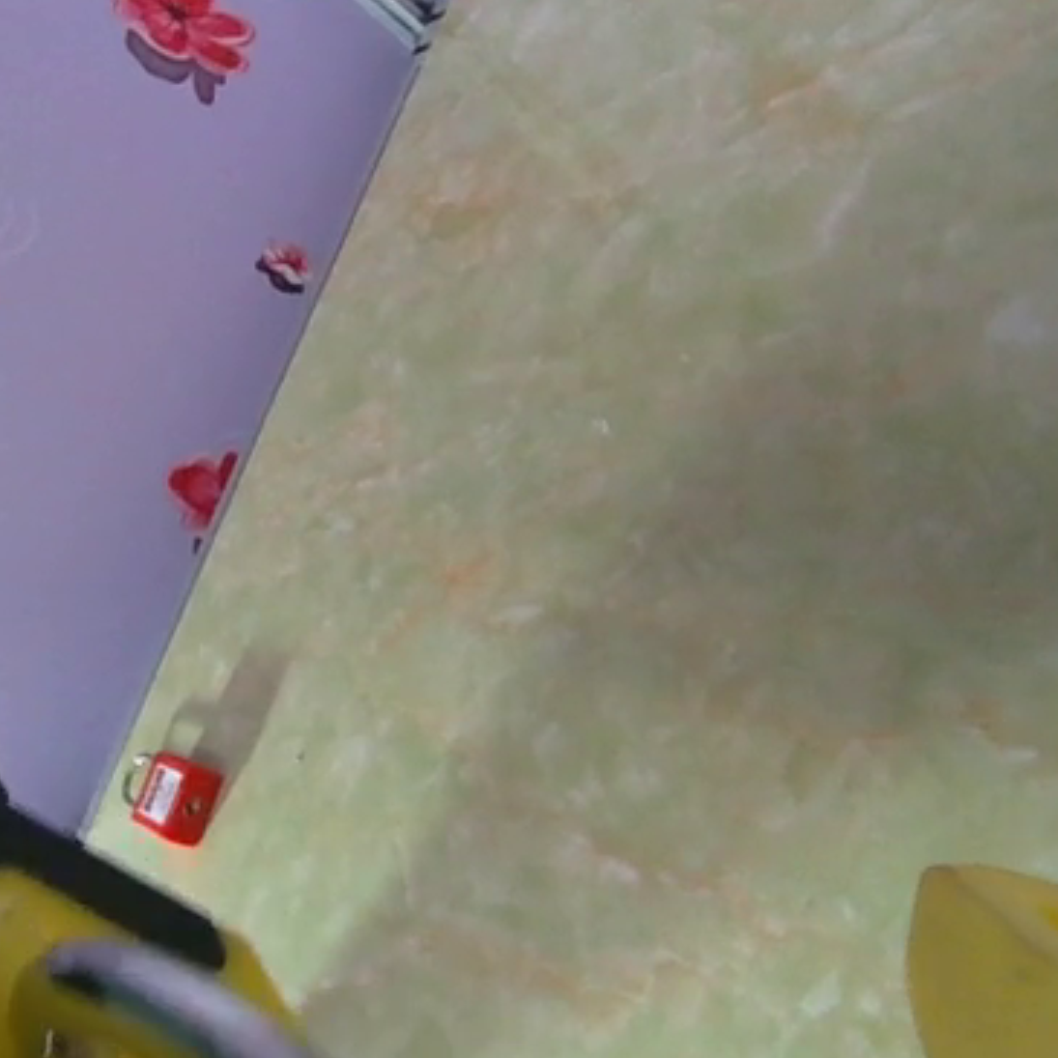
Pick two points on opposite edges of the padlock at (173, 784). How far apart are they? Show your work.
Physical size ≈ 3.8 cm
Endpoints: (154, 829), (185, 757)
Apparent size = sqrt((185 - 154)^2 + (829 - 757)^2) = 78 px
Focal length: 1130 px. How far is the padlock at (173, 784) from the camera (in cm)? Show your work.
Distance from the camera = focal length * physical size / apparent size = 1130 * 3.8 / 78 = 55.1 cm
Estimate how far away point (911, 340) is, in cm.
38.3
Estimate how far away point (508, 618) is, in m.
0.47
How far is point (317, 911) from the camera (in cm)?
48.4
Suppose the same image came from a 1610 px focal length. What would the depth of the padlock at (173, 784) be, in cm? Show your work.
Distance from the camera = focal length * physical size / apparent size = 1610 * 3.8 / 78 = 78.4 cm
